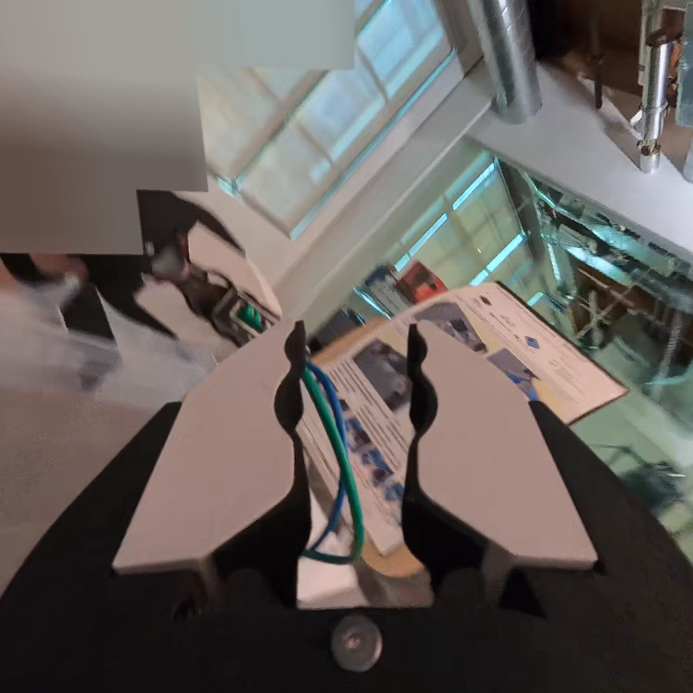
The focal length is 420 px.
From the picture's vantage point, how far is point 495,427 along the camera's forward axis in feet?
0.281

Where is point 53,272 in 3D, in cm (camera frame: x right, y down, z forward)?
(-22.9, -5.7, 34.2)

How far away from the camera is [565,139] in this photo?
3.055m

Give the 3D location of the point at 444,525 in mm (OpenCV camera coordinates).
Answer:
(16, 29, 68)

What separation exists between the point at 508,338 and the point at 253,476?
622 mm

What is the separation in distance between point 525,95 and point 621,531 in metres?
3.803

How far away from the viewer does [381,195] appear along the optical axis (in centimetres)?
367.6

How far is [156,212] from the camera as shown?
0.995ft

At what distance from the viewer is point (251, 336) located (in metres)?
0.319

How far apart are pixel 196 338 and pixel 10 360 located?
28.2 centimetres

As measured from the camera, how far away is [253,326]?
317 mm

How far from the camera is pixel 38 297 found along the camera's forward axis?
0.558m

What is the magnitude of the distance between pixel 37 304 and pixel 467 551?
25.08 inches

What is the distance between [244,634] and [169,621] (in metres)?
0.012

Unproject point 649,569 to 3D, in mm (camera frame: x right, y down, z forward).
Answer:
(44, 33, 60)

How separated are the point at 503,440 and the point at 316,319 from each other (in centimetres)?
403.0

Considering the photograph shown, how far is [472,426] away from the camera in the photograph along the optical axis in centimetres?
8.6

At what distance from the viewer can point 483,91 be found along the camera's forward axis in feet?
11.229
